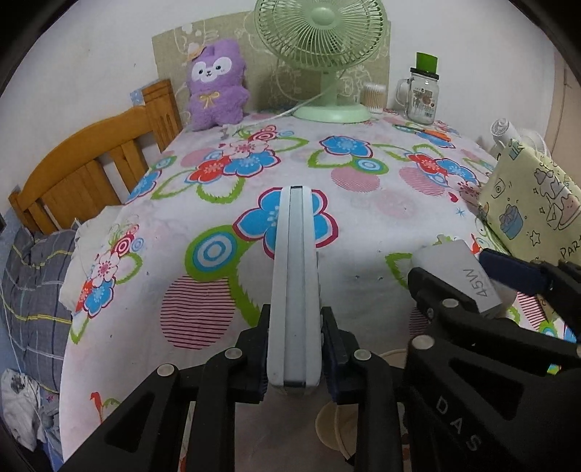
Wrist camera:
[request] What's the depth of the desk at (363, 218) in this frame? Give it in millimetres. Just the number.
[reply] 184
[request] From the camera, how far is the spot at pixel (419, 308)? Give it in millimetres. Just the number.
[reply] 95
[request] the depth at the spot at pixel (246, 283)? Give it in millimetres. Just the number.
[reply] 148
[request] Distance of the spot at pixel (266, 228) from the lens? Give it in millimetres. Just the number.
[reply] 181
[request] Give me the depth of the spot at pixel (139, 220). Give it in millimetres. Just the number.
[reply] 205
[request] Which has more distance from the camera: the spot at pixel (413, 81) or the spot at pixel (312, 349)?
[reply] spot at pixel (413, 81)
